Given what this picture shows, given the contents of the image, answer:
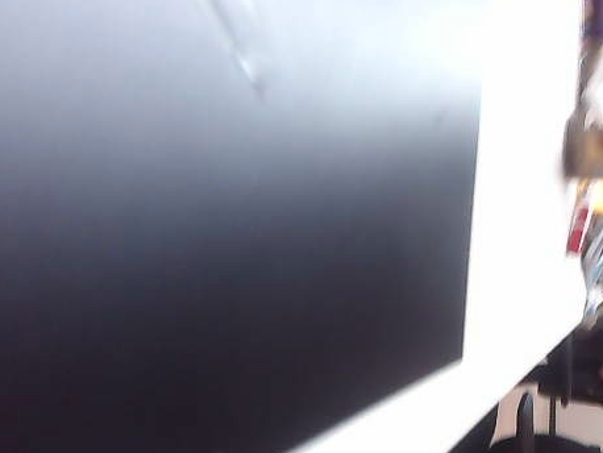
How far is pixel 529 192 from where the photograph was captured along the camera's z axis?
1.485ft

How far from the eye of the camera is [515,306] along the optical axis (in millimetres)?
427

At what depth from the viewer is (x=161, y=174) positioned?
9.9 centimetres

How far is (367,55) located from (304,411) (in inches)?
3.49

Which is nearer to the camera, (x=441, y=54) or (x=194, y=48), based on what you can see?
(x=194, y=48)

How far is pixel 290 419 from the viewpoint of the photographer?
126 millimetres

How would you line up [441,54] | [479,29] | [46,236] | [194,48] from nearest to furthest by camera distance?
[46,236], [194,48], [441,54], [479,29]

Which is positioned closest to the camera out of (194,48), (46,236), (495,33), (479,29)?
(46,236)

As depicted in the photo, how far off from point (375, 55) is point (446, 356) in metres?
0.12

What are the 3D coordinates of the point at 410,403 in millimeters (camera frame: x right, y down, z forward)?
(47, 77, 255)

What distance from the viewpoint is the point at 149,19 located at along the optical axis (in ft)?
0.31

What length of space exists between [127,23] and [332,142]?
59 millimetres

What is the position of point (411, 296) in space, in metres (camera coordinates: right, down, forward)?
(0.035, 0.022, 0.187)

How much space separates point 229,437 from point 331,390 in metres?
0.04

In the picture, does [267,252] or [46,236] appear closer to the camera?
[46,236]

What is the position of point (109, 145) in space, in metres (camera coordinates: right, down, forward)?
(-0.028, -0.012, 0.091)

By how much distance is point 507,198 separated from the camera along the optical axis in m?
0.39

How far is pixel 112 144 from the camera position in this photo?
0.09 metres

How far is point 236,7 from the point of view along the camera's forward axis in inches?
4.37

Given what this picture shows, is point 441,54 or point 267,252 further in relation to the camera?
point 441,54

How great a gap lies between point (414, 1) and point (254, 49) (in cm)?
7.9

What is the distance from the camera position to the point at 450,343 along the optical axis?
223 mm

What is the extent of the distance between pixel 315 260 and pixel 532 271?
38.6 centimetres
